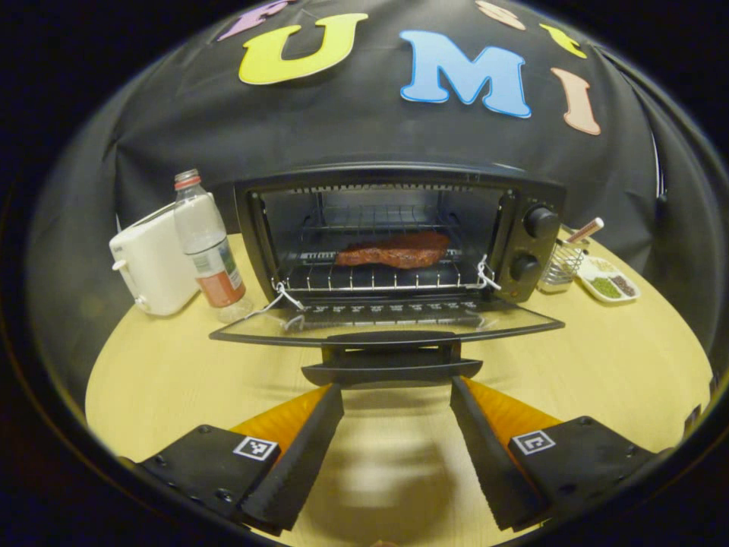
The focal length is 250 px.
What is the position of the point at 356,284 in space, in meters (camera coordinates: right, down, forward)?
(-0.011, 0.017, 0.335)

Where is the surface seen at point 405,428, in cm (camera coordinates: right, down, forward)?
(3.4, 16.5, 18.3)

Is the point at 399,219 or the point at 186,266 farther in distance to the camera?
the point at 399,219

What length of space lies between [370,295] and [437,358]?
0.191 metres

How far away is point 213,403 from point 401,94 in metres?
0.726

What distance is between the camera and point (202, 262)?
26.2 cm

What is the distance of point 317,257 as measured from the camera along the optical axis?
14.79 inches

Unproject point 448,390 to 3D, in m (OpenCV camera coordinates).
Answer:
(0.085, 0.139, 0.215)

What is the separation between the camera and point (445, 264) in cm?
36.4

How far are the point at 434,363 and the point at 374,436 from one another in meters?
0.121

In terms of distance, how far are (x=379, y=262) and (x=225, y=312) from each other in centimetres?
25.3

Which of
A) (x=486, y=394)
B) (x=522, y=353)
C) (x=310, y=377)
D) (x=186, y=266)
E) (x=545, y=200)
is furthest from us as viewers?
(x=186, y=266)

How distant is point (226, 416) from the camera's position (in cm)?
19.2

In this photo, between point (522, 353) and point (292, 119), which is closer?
point (522, 353)

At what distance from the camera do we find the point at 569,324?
26.2 centimetres

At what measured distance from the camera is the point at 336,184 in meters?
0.207

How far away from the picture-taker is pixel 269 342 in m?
0.152

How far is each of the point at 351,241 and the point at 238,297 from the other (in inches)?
8.32

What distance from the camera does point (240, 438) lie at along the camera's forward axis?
0.221 ft

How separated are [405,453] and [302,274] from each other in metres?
0.292

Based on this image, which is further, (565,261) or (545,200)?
(565,261)

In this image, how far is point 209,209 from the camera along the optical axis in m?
0.250

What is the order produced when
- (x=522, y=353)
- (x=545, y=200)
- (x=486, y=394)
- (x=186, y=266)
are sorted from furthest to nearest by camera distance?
(x=186, y=266)
(x=522, y=353)
(x=545, y=200)
(x=486, y=394)
